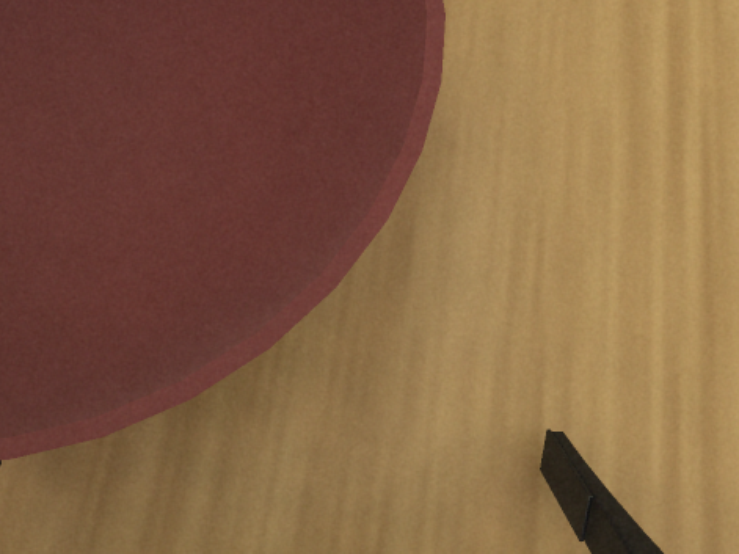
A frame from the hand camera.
Figure out whether the bowl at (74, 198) lies left or right of the hand.
Answer: left
how far left or right do the fingers have to go to be in line with the surface at (416, 218)
(Unit: mm)
Answer: 32 millimeters right
How far ahead of the fingertips, in the direction they point, is the bowl? (Unit: mm)
Answer: 40 millimeters
What's the offset between my fingertips and the surface at (471, 217), per axis of my own frame? (Unit: mm)
Answer: 44 millimeters right, then 35 millimeters up, then 36 millimeters forward
Which vertical way does the arm shift, in its camera's picture, to aim straight at the bowl?
Answer: up
